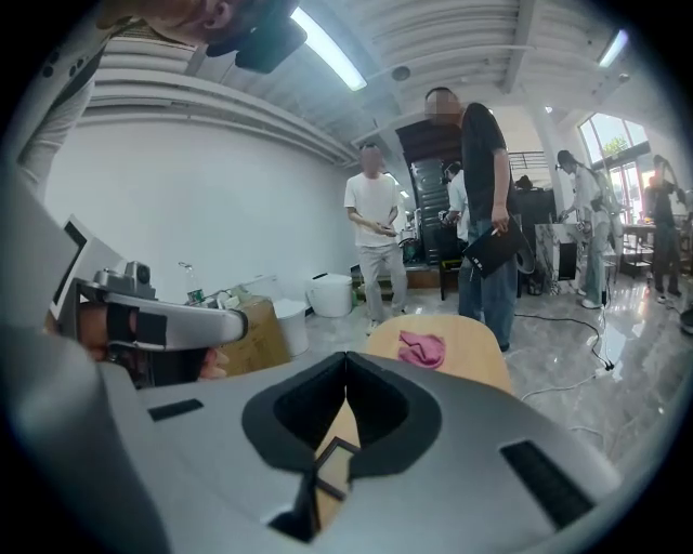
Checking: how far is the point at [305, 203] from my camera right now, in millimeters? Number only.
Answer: 2196
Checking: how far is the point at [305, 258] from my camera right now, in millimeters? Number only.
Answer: 2139
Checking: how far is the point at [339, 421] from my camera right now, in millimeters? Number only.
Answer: 314
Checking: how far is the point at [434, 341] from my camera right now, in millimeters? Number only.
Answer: 520
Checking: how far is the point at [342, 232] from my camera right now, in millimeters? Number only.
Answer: 2952
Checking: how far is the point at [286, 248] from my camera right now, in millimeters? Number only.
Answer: 1884
